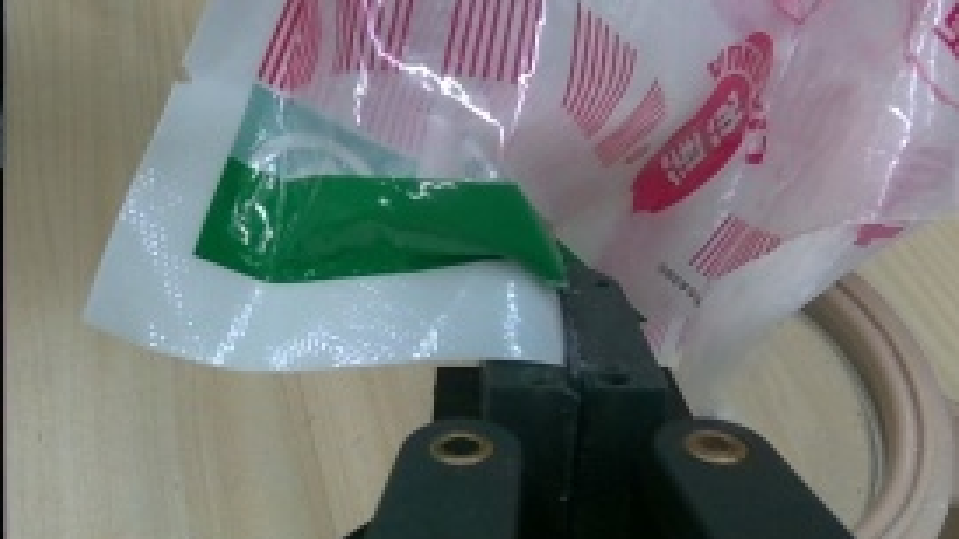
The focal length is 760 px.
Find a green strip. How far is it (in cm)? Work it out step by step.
Location: (327, 225)
Opposite edges: (207, 216), (555, 247)
Size in the image = sqrt((555 - 207)^2 + (247 - 216)^2) = 349 px
Actual size: about 4.5 cm
Distance from the camera = focal length * actual size / size in the image = 760 * 4.5 / 349 = 9.8 cm
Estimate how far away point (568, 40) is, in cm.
10.9
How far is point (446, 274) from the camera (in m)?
0.10
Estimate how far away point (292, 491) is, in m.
0.20
